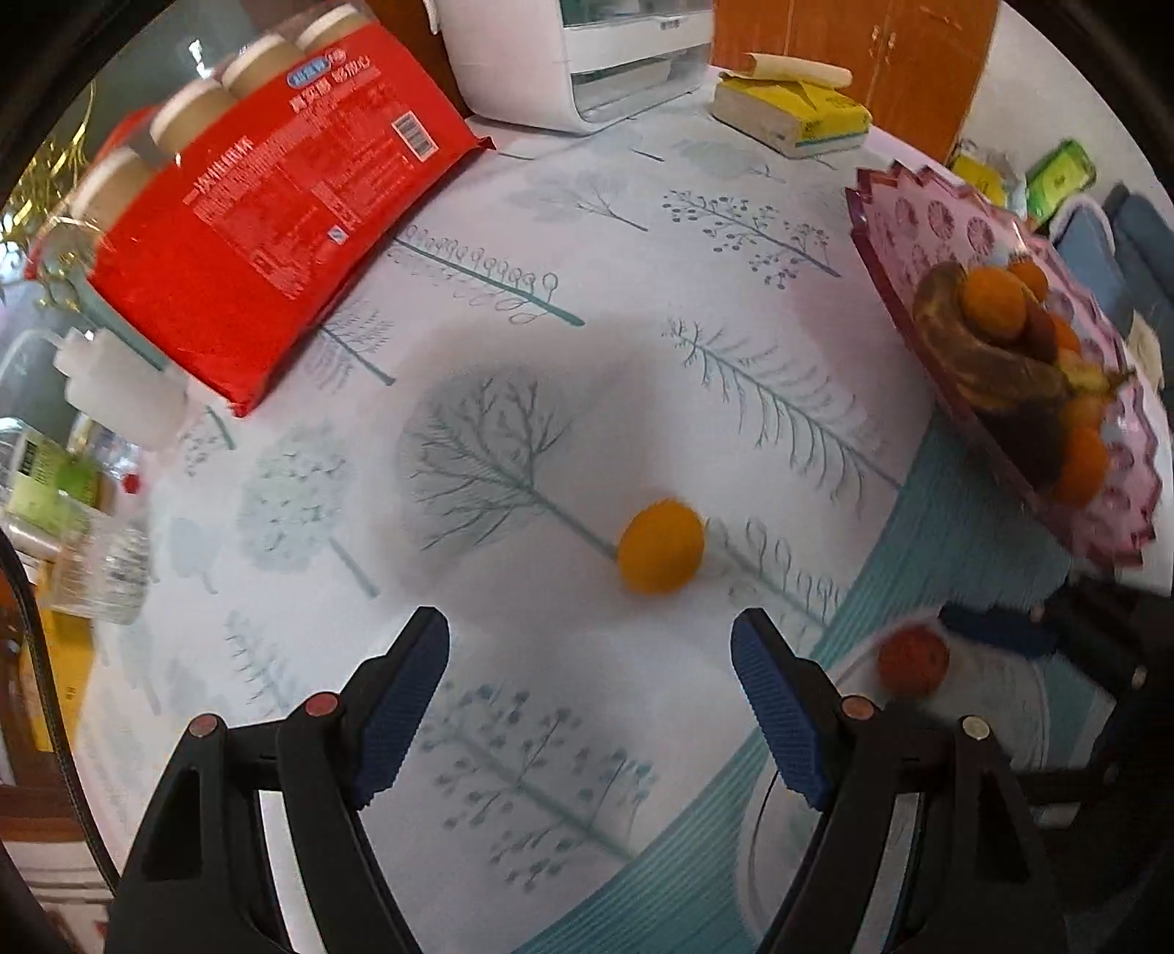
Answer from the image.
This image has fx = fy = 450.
Q: Which is at a greater distance from the camera, the small orange or the dish?
A: dish
Q: width of the small orange in centimeters? Number only.
A: 3.3
Q: The small orange near (660, 547) and the dish near (916, 219): distance in centimeters? Number only.
A: 27.7
